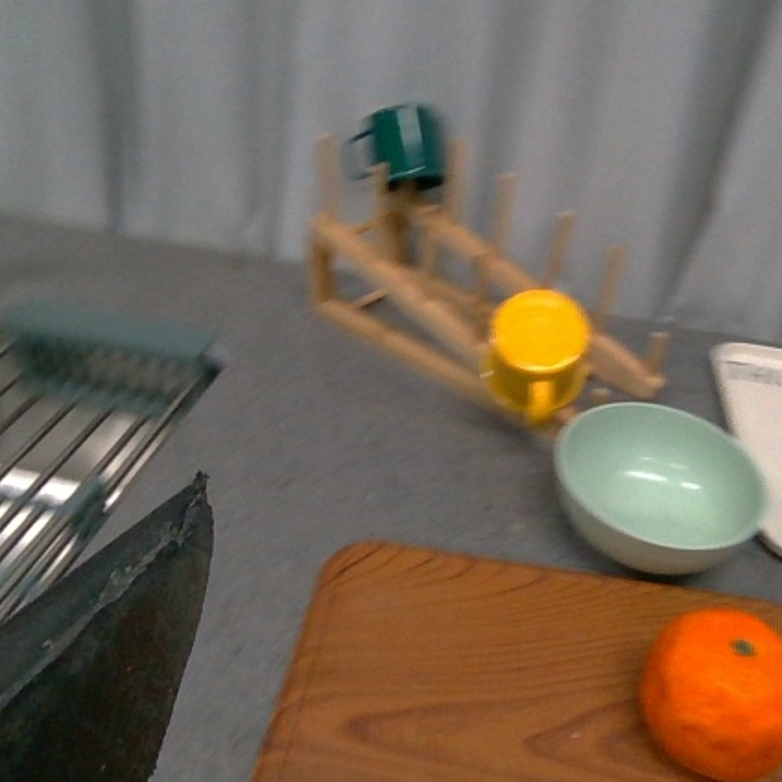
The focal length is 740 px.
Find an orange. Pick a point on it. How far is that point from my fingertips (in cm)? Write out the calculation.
Where the fingertips would meet: pixel (520, 504), depth ≈ 10.2 cm
Orange: pixel (723, 698), depth ≈ 33.5 cm
Forward = object depth - fingertip depth = 33.5 - 10.2 = 23.3 cm
Right of the fingertips ≈ 11.7 cm
Down from the fingertips ≈ 13.2 cm
Straight-line distance = sqrt(forward^2 + right^2 + down^2) = sqrt(23.3^2 + 11.7^2 + 13.2^2) = 29.2 cm
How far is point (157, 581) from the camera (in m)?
0.081
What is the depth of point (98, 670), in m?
0.071
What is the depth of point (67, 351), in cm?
67.7
